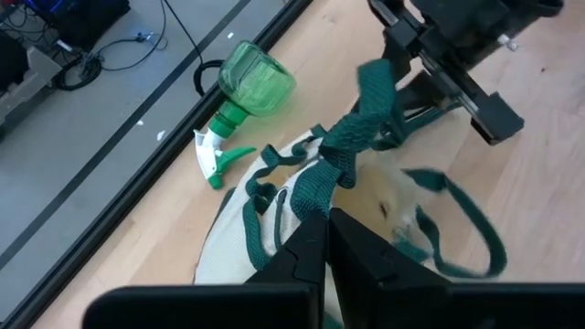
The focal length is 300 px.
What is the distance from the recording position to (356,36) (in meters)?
0.43

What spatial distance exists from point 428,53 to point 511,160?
165 millimetres

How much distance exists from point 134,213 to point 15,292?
59.04 inches

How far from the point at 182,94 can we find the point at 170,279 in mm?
1470

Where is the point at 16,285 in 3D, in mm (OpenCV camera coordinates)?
(-1268, 538, 1340)

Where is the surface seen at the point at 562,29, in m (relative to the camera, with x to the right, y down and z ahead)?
(0.334, -0.172, 0.366)

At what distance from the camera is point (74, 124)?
1.70m

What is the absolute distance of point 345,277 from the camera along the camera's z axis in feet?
0.26

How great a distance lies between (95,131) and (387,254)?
6.415 feet

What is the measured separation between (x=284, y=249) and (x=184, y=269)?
308 millimetres

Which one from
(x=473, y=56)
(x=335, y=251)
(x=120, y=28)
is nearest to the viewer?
(x=335, y=251)

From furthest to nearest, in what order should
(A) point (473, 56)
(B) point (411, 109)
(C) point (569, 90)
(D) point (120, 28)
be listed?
(D) point (120, 28)
(C) point (569, 90)
(B) point (411, 109)
(A) point (473, 56)

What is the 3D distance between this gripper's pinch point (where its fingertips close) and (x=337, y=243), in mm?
24

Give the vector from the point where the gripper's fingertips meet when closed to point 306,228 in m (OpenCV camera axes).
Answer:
(-0.007, -0.001, -0.022)

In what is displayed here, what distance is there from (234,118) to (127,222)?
7.58 inches

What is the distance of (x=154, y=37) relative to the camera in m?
1.88

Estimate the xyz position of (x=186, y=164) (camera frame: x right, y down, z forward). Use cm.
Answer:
(-14.6, -0.5, 39.6)

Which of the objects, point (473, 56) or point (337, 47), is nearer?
point (473, 56)

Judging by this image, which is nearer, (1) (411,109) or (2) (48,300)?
(1) (411,109)

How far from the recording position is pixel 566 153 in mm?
306

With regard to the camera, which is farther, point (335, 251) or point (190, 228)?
point (190, 228)

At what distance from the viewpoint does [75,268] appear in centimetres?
35.9

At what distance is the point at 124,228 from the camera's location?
1.232 ft

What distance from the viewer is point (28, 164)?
5.394ft

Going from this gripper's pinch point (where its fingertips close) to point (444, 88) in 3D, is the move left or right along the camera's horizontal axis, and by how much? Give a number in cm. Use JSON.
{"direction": "right", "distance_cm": 11.1}

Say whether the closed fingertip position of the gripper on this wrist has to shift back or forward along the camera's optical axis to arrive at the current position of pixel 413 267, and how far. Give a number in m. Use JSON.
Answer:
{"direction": "back", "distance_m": 0.046}

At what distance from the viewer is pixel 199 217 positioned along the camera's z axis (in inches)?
14.17
